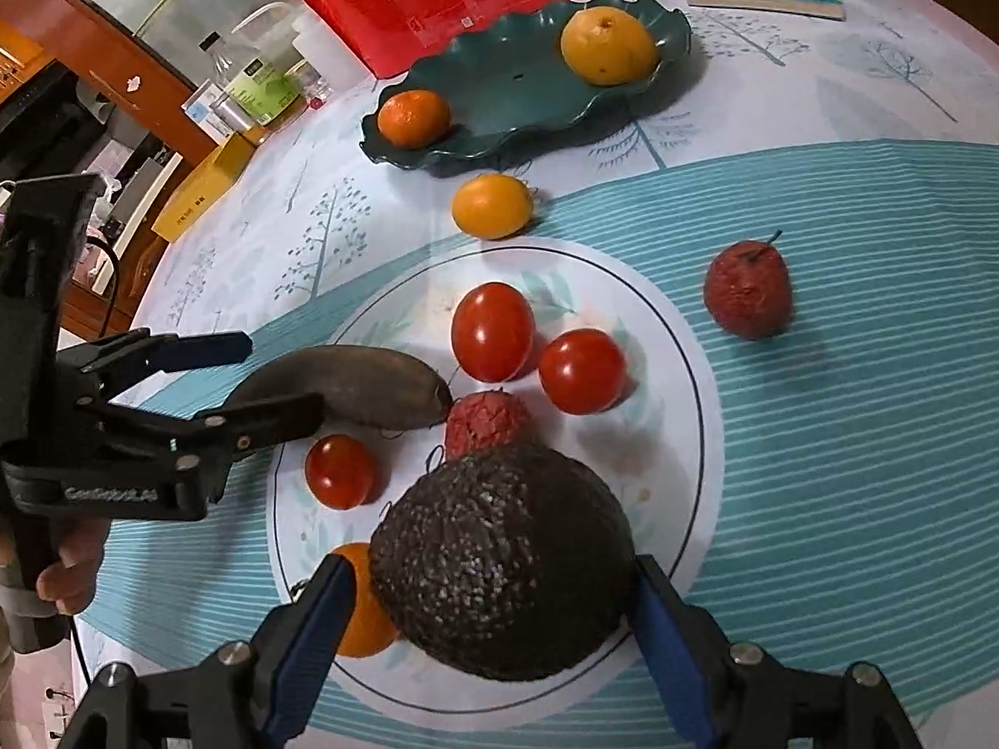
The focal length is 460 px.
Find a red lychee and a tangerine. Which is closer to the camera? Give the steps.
Red lychee: pixel (487, 423), depth ≈ 13.6 cm
Tangerine: pixel (413, 118), depth ≈ 22.7 cm
Depths: 13.6 < 22.7
Closer: red lychee
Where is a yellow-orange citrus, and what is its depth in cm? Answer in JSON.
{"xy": [492, 205], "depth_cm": 17.6}
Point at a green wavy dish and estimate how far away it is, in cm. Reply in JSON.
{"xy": [509, 114], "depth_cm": 22.9}
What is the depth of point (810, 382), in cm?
11.8
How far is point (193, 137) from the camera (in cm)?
52.6
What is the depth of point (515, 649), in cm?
9.1
